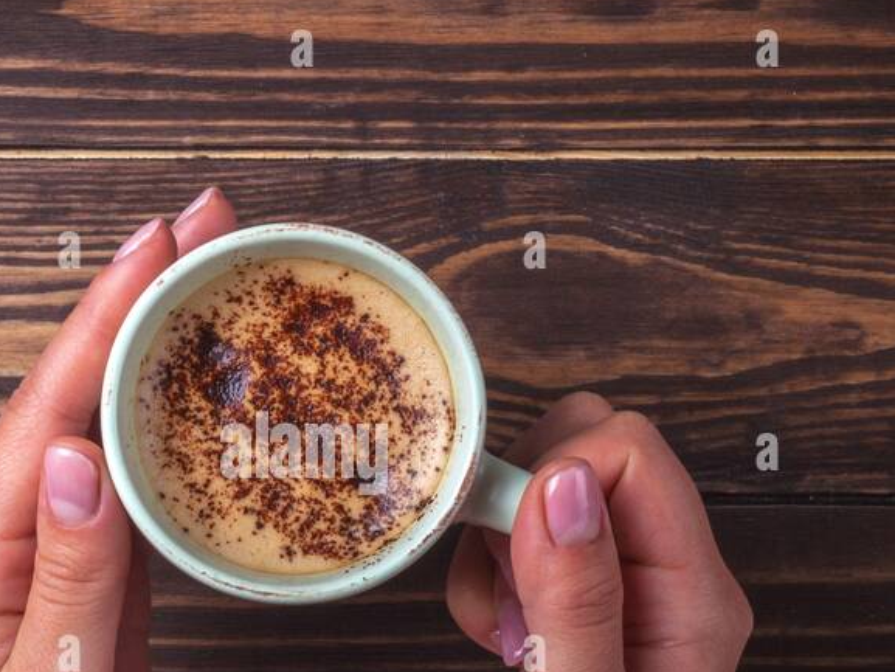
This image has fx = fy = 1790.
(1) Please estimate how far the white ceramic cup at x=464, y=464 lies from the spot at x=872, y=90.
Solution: They're about 183 millimeters apart.
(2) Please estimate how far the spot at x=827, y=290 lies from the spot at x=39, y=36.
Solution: They're about 224 millimeters apart.
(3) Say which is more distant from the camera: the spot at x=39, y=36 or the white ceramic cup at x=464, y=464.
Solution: The spot at x=39, y=36 is farther.
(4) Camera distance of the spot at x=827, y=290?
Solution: About 485 millimeters from the camera.
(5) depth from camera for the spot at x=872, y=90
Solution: Maybe 487 millimeters.
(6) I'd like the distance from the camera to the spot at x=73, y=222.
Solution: It's about 484 millimeters away.
